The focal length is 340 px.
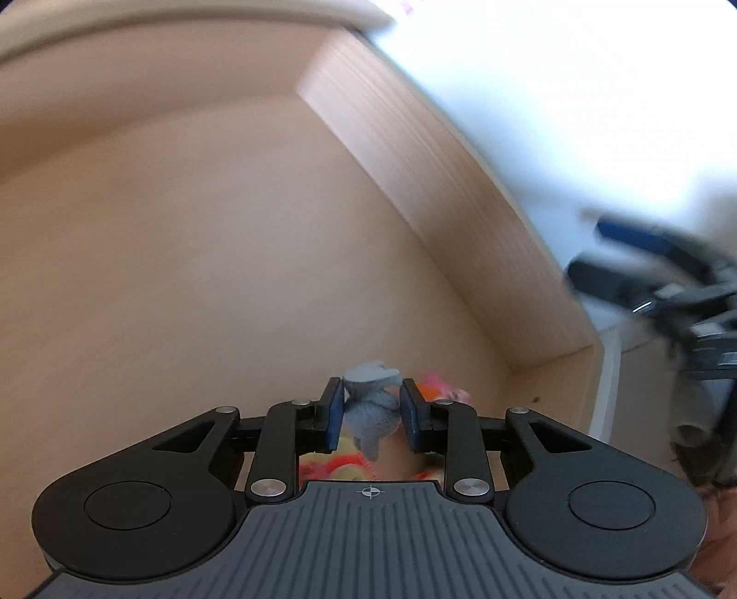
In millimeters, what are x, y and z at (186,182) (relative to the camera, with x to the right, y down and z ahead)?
(-138, -90, 212)

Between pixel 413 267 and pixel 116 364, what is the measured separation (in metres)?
0.264

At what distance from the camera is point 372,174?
0.330 meters

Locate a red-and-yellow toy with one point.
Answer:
[341,467]

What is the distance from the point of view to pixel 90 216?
15.9 centimetres

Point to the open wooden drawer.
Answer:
(184, 276)

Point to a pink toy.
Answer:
[441, 392]

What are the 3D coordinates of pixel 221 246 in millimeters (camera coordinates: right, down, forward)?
(-106, -41, 216)

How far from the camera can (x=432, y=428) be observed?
98mm

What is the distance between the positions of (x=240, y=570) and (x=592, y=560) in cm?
5.6

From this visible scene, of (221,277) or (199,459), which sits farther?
(221,277)

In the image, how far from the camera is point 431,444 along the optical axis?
0.322 ft

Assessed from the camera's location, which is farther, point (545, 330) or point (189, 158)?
point (545, 330)

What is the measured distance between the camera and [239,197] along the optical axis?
236 millimetres

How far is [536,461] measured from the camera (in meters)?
0.065

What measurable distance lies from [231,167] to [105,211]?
106mm

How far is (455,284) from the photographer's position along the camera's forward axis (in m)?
0.351

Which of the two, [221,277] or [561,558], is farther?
[221,277]

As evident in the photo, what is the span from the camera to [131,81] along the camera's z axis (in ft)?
0.467

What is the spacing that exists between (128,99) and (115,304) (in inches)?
5.45
